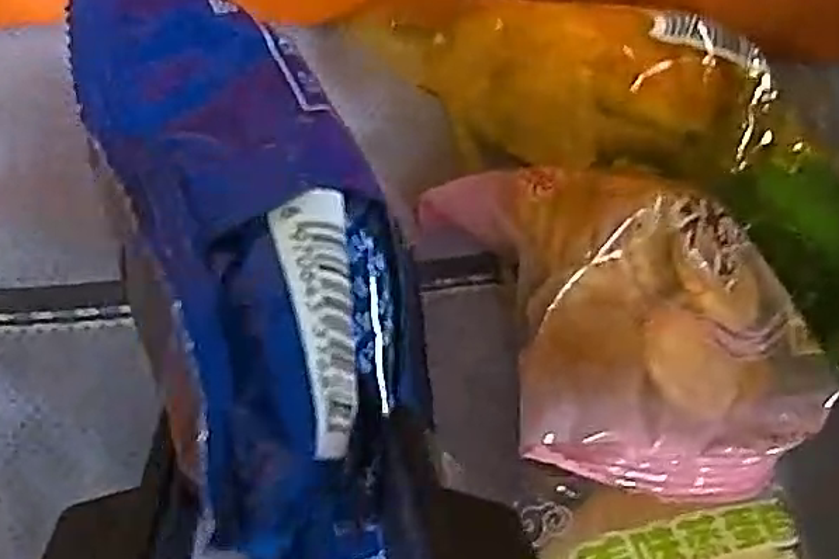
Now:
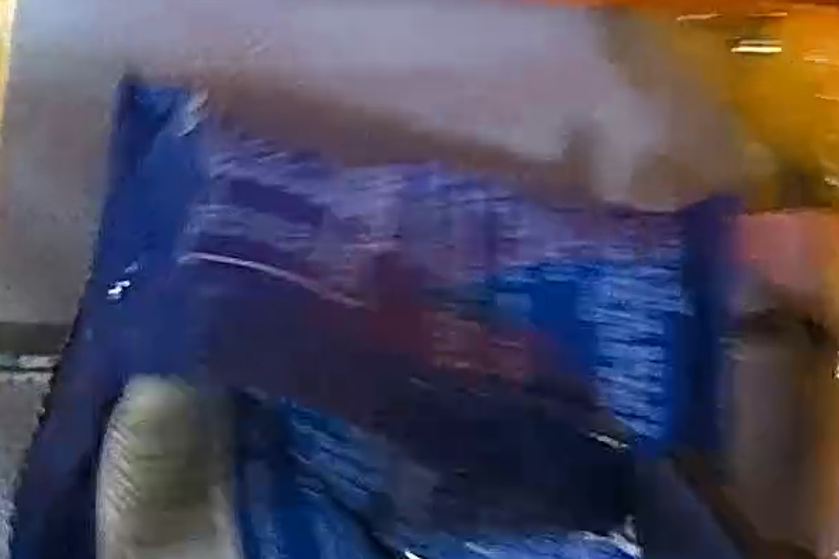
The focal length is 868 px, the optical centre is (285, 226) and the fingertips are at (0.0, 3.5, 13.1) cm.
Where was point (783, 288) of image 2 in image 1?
[482, 235]
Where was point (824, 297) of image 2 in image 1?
[519, 237]
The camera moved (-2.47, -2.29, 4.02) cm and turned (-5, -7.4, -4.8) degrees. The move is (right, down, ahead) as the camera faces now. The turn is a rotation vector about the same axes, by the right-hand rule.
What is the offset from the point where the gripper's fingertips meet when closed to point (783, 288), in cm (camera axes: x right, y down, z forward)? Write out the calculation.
Match in image 1: (482, 235)
Lens distortion: too large to triangulate
Estimated depth ≈ 14.9 cm
Right of the camera ≈ 9.7 cm
Down from the camera ≈ 1.2 cm
Offset = (right, down, depth) − fingertips = (9.7, 1.2, 14.9) − (0.0, 3.5, 13.1) = (9.7, -2.3, 1.8) cm
Is that point where the fingertips would close? no
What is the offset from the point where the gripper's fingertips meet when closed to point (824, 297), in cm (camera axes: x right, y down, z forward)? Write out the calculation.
Match in image 1: (519, 237)
Lens distortion: too large to triangulate
Estimated depth ≈ 13.9 cm
Right of the camera ≈ 10.1 cm
Down from the camera ≈ 1.3 cm
Offset = (right, down, depth) − fingertips = (10.1, 1.3, 13.9) − (0.0, 3.5, 13.1) = (10.1, -2.2, 0.8) cm
Is that point where the fingertips would close? no
